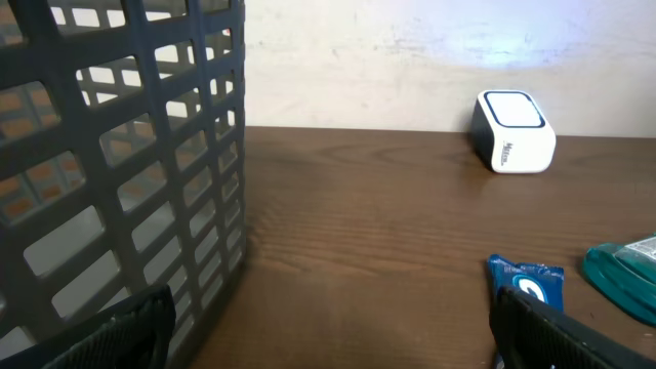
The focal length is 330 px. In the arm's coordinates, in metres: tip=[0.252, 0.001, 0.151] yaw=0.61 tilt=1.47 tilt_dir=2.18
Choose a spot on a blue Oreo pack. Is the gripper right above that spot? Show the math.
Blue Oreo pack: pixel (528, 282)
Going straight down, the gripper lands: below the picture
Offset right in the picture: about 0.170 m
Offset up in the picture: about 0.129 m
Picture right, in the arm's axes = (cos(yaw), sin(yaw)) = (cos(0.61), sin(0.61)) = (0.820, 0.573)
Picture up, in the arm's axes = (-sin(yaw), cos(yaw)) = (-0.573, 0.820)
Move = offset right * picture right + offset up * picture up = 0.170 * (0.820, 0.573) + 0.129 * (-0.573, 0.820) = (0.065, 0.203) m
Goal = tip + move = (0.252, 0.001) + (0.065, 0.203) = (0.317, 0.204) m
Length of the move = sqrt(0.065^2 + 0.203^2) = 0.213 m
Lined up (within 0.02 m)? 0.213 >= 0.02, so no
